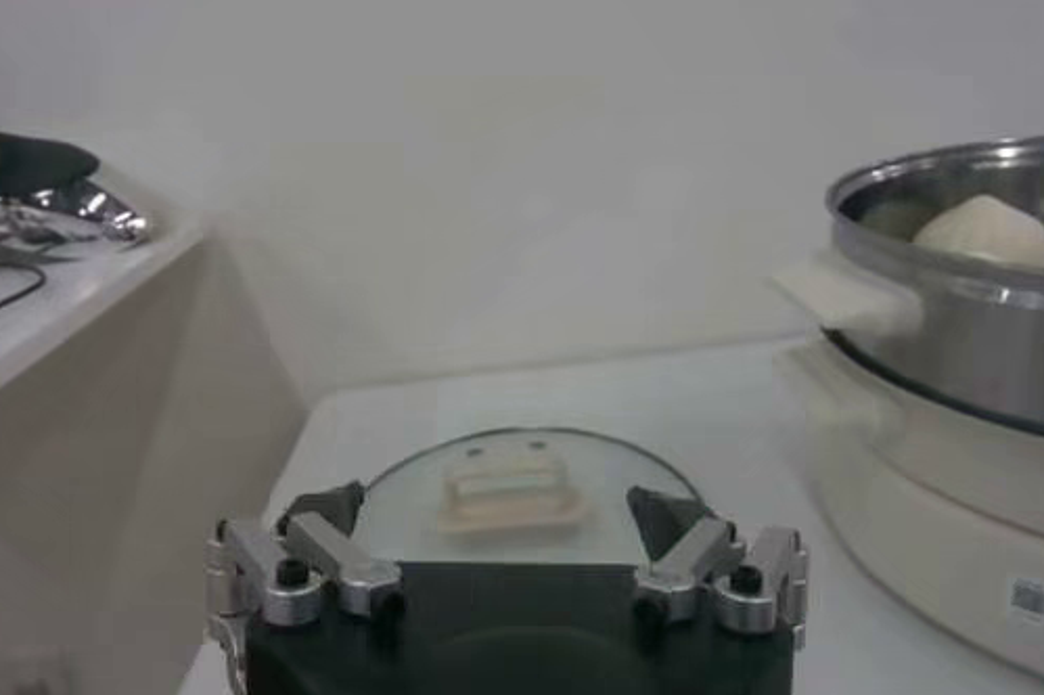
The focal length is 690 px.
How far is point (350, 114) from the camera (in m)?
0.647
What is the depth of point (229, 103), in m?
0.648
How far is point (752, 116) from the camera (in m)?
0.630
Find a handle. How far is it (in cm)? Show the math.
Location: (854, 300)
Edge pixels: (787, 268), (912, 330)
Apparent size = √((912 − 787)² + (330 − 268)²) = 140 px
True size ≈ 7.1 cm
Depth = focal length × true size ÷ apparent size = 690 × 7.1 ÷ 140 = 35.0 cm
